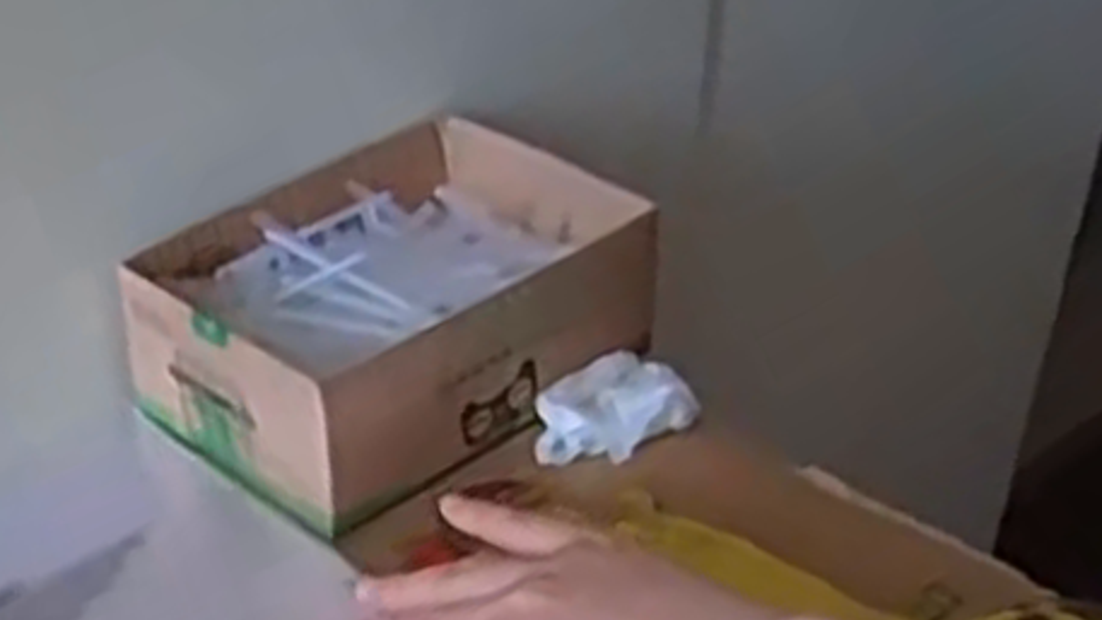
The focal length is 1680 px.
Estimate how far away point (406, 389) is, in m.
0.644
